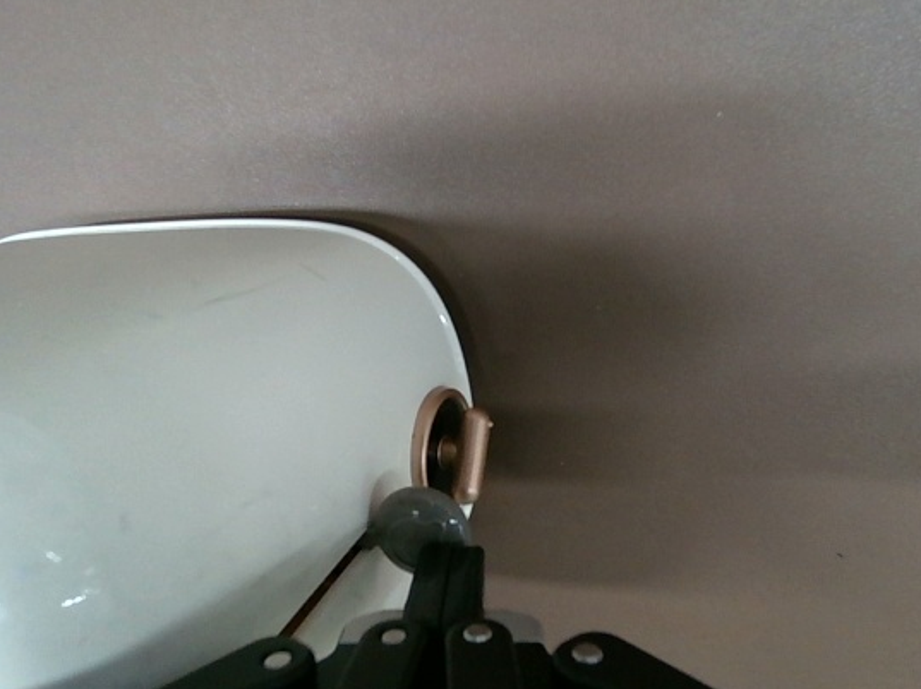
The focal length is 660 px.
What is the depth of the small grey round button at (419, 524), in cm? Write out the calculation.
True span ≈ 2.2 cm
Opposite edges: (377, 546), (457, 505)
Span in pixels = sqrt((457 - 377)^2 + (546 - 505)^2) = 90 px
Distance from the camera = focal length * true span / span in pixels = 660 * 2.2 / 90 = 16.1 cm
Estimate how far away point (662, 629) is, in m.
0.26
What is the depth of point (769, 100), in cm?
18.1
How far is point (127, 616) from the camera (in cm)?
10.9
